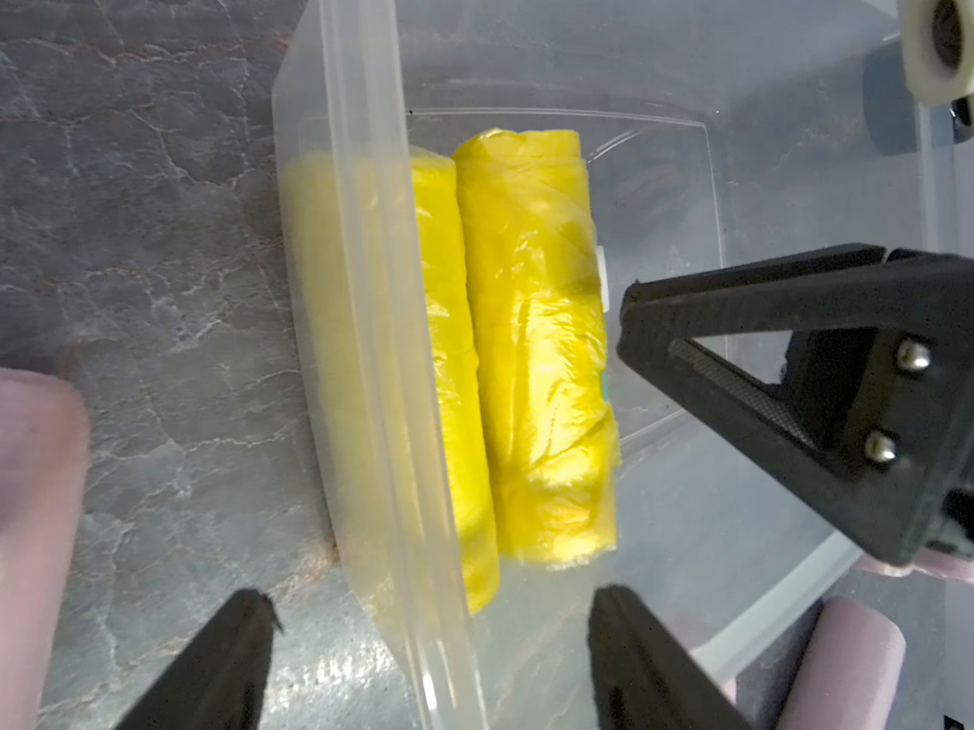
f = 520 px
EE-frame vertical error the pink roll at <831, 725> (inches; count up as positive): -10.6
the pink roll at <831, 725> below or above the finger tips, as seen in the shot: below
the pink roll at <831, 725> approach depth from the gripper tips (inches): 4.7
